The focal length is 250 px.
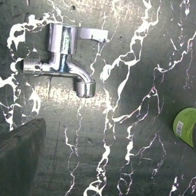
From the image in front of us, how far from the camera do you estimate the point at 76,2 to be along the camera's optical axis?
272mm

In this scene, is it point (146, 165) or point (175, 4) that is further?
point (146, 165)

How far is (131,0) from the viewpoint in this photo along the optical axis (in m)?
0.286

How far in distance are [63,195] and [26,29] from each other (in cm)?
21.5

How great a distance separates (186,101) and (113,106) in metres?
0.112

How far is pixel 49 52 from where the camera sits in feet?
0.916

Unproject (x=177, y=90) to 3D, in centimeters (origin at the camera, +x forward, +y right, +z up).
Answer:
(33.8, 11.1, 1.0)

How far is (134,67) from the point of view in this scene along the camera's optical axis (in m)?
0.312

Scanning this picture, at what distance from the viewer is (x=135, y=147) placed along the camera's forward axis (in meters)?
0.347

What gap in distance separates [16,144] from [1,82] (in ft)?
0.587

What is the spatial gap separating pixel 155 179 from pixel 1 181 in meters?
0.314

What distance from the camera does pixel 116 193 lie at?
36.2cm

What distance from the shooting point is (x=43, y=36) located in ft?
0.896

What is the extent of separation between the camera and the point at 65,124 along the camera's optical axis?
0.310 m

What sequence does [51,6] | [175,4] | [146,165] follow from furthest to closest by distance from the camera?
[146,165], [175,4], [51,6]

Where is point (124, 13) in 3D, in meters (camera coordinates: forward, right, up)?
(0.289, 0.032, 0.099)

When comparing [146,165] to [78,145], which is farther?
[146,165]

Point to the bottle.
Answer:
(187, 122)
